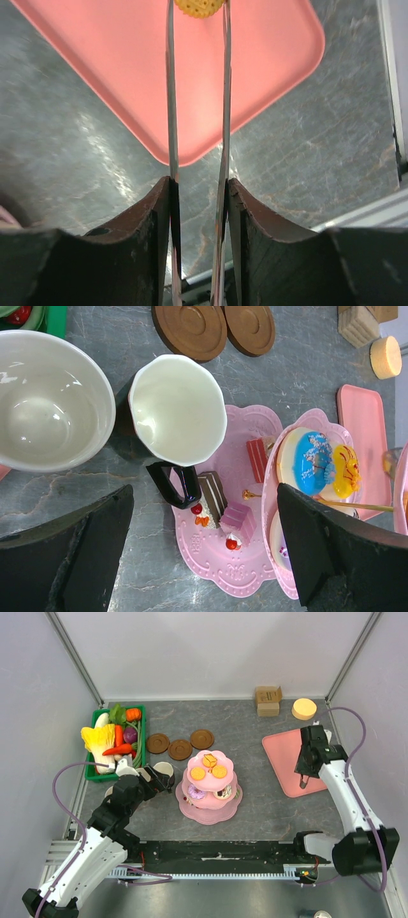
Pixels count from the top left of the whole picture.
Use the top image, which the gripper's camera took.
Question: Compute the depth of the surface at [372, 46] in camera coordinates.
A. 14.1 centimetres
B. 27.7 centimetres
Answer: B

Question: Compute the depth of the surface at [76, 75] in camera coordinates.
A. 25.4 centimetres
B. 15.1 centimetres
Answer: A

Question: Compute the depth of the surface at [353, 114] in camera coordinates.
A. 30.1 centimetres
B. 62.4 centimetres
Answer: A

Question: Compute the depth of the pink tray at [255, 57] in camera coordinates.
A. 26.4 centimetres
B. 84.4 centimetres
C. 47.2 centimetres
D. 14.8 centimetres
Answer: A

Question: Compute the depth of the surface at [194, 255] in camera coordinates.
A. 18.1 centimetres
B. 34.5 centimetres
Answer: B

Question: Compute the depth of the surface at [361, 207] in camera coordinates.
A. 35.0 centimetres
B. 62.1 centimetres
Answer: A

